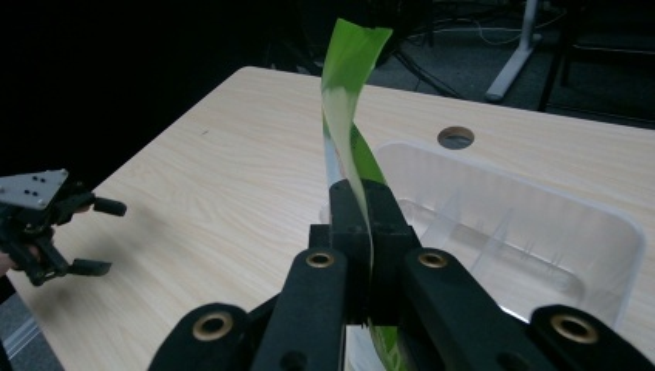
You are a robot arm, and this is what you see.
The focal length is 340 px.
Along the viewing direction, how far away is the tray at (543, 232) in mm? No need to be exact. Just the number.
=> 311
Please compute the straight-line distance between the point at (195, 84) and the tray at (543, 232). (in mm) No need to be exact. Just the number.
=> 1369
Is the point at (162, 121) nearer the camera than the point at (510, 308), or is it the reverse?
=> point at (510, 308)
